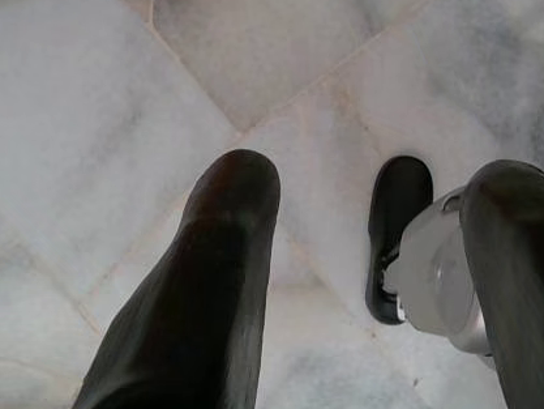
Between the surface at 466,229 and the surface at 415,145, the more distant from the lens is the surface at 415,145.
The distance between the camera and the surface at 500,123 comes out to 60.9 cm.
The camera sees the surface at 422,96 at a depth of 61.7 cm.
The camera sees the surface at 30,49 at a depth of 66.8 cm.
The straight-line distance between the surface at 466,229 and the surface at 211,139 is 57.1 cm.
The camera sees the surface at 211,139 at a depth of 65.2 cm.
The surface at 422,96 and the surface at 415,145 are 6.1 cm apart.
Relative to the camera, the surface at 295,361 sits at a depth of 66.6 cm.
